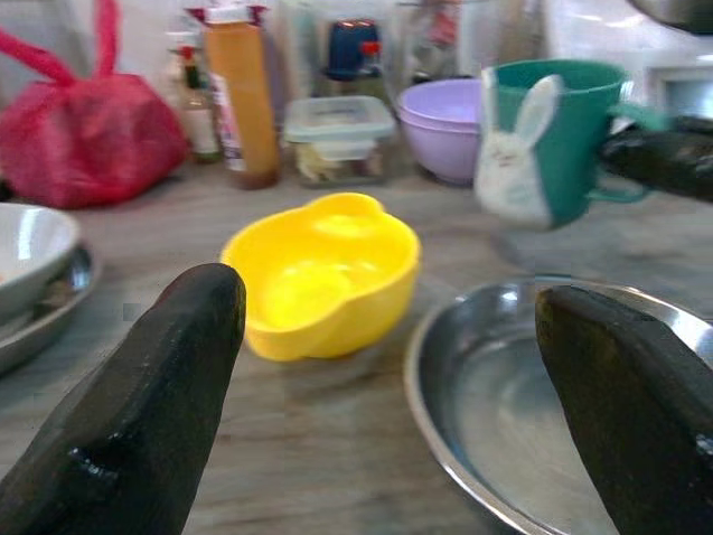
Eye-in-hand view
camera to point column 628, row 476 distance pls
Measure in m. Round it.
=> 0.07 m
camera to point column 245, row 446 distance pls
Measure in m. Round it.
=> 0.21 m
camera to point column 208, row 197 distance pls
Measure in m. Round it.
=> 0.47 m
camera to point column 237, row 319 distance pls
Measure in m. Round it.
=> 0.09 m
camera to point column 438, row 384 distance pls
Measure in m. Round it.
=> 0.21 m
